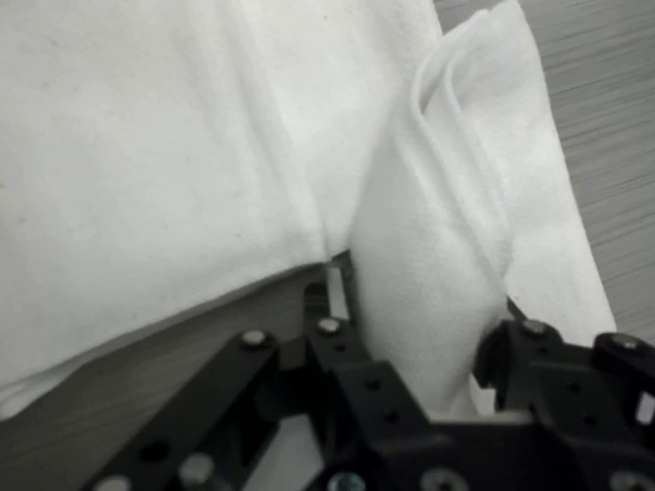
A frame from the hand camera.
Question: Depth to the spot at (286, 165), please.
[A] 0.321 m [B] 0.644 m [C] 0.160 m [D] 1.292 m
Answer: C

Question: Depth to the spot at (240, 185), please.
[A] 0.317 m [B] 0.157 m
Answer: B

Question: Depth to the spot at (230, 154), please.
[A] 0.156 m [B] 0.074 m [C] 0.107 m [D] 0.051 m
Answer: A

Question: Depth to the spot at (499, 22), please.
[A] 0.084 m [B] 0.118 m [C] 0.166 m [D] 0.060 m
Answer: C

Question: Depth to the spot at (243, 273), please.
[A] 0.158 m [B] 0.290 m
Answer: A

Question: Depth to the spot at (50, 311), please.
[A] 0.257 m [B] 0.144 m
Answer: B

Question: What's the distance to the spot at (60, 121) from the camera position?
[A] 0.101 m [B] 0.143 m
Answer: B

Question: How far does the spot at (240, 185) sit from the spot at (60, 121)?
[A] 0.055 m [B] 0.110 m
Answer: A

